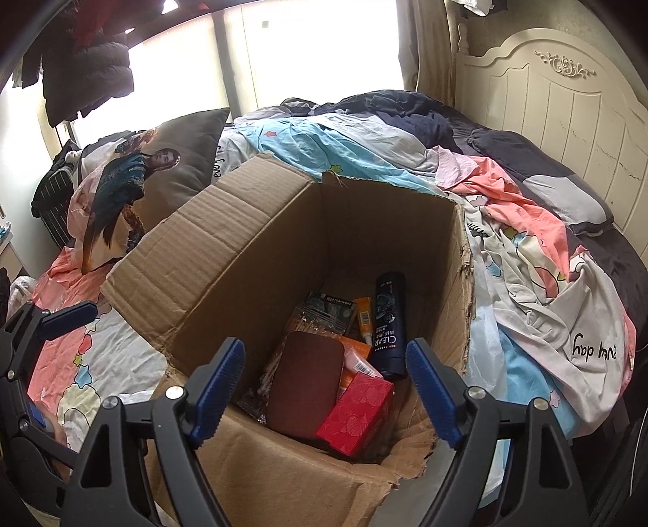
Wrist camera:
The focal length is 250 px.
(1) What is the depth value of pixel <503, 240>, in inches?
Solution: Roughly 14.8 in from the viewpoint.
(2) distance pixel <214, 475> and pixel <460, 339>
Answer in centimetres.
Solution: roughly 15.3 cm
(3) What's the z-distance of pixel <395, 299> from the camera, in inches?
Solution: Its depth is about 11.2 in.
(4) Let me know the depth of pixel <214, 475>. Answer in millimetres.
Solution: 82 mm or so.
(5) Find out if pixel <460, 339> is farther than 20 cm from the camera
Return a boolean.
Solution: false
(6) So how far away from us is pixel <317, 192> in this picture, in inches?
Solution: Approximately 10.7 in.
